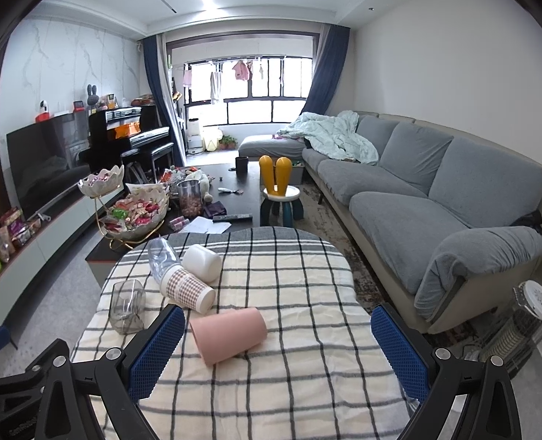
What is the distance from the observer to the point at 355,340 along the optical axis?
0.318m

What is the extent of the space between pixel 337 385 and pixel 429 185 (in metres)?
1.479

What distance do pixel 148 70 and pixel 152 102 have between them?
1.890 ft

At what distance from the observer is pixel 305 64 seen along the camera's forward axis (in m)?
3.843

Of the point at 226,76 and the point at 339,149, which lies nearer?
the point at 339,149

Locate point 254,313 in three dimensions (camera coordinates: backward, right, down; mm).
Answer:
(-317, -25, 139)

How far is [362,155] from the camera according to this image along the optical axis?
188.8cm

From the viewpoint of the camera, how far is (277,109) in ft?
14.558

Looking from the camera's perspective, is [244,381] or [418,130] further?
[418,130]

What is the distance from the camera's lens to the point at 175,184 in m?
1.106

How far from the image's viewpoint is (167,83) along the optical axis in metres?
2.756

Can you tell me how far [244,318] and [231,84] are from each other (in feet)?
15.770

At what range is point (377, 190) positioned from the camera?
4.115ft

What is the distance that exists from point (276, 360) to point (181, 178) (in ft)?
3.656

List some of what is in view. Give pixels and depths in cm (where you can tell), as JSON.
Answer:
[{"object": "clear blue cup", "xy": [163, 259]}, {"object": "small heater", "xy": [528, 319]}, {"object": "checked paper cup", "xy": [188, 288], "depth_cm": 36.4}, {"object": "white cup", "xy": [202, 262], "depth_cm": 42.7}, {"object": "grey sofa", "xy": [440, 194], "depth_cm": 109.5}, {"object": "clear square glass", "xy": [127, 306]}]

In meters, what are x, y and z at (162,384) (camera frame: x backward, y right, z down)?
(-0.242, -0.168, 0.241)

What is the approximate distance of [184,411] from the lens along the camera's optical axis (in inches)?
8.22

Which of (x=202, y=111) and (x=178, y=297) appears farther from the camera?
(x=202, y=111)
